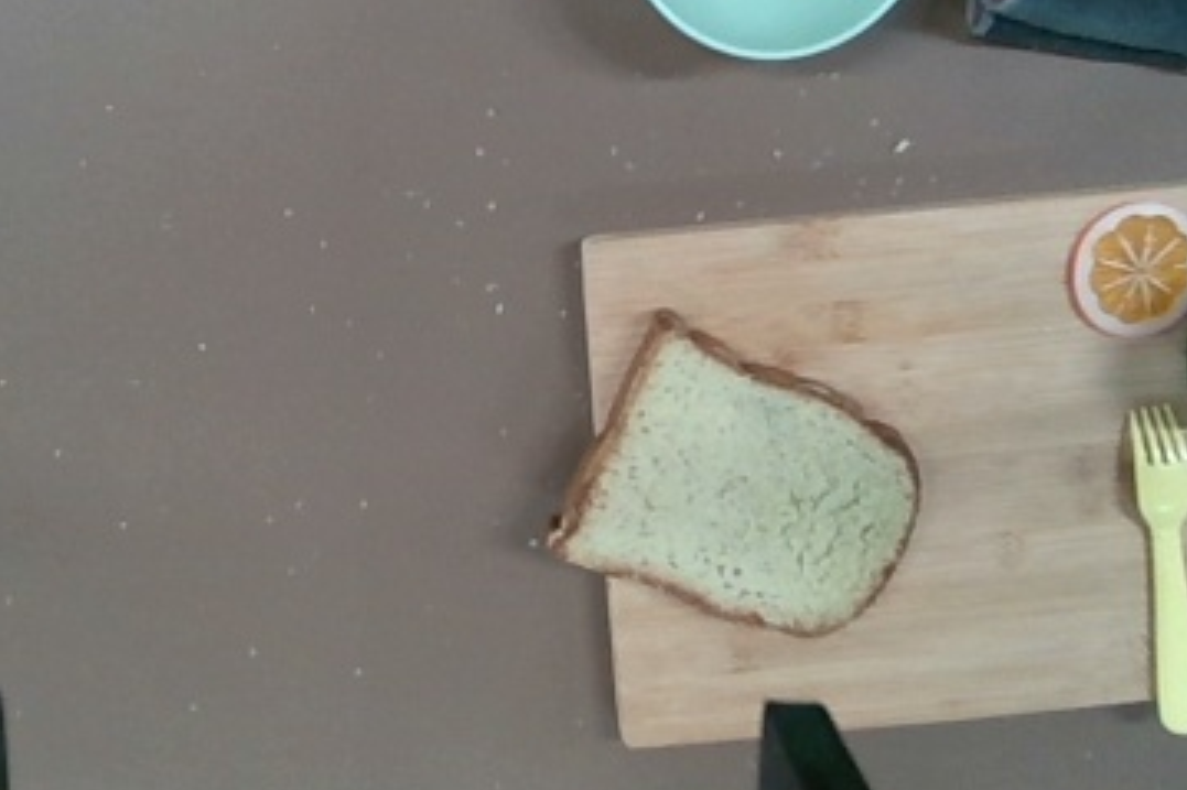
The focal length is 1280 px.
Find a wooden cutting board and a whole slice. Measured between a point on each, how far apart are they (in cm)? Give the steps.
Wooden cutting board: at (930, 312), depth ≈ 54.5 cm
Whole slice: at (742, 490), depth ≈ 54.3 cm
Gap across the image ≈ 11.1 cm
Depth gap = 54.5 − 54.3 = 0.2 cm
Distance = √(gap across the image² + depth gap²) = √(11.1² + 0.2²) = 11.1 cm
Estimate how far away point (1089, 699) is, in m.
0.58
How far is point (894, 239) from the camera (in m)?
0.54
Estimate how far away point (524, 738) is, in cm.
60.3
